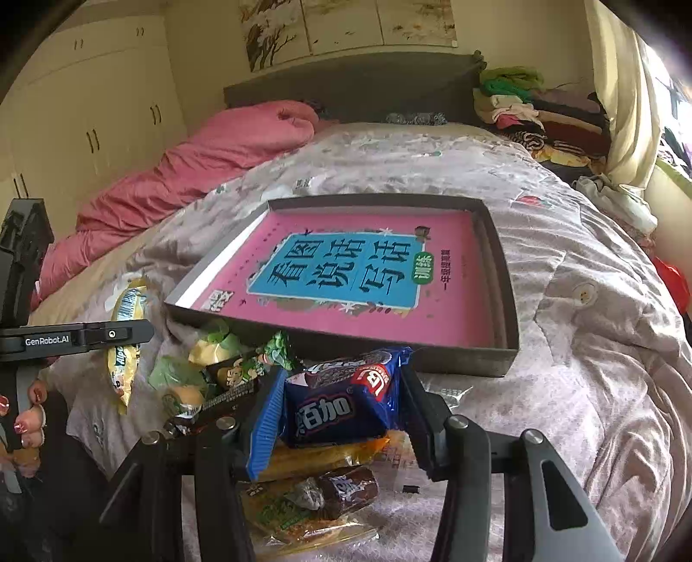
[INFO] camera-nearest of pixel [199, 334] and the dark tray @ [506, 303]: dark tray @ [506, 303]
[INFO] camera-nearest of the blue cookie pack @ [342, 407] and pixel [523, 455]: pixel [523, 455]
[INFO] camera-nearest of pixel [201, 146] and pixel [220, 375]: pixel [220, 375]
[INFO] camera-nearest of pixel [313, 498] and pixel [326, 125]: pixel [313, 498]
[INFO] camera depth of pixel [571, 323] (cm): 17.5
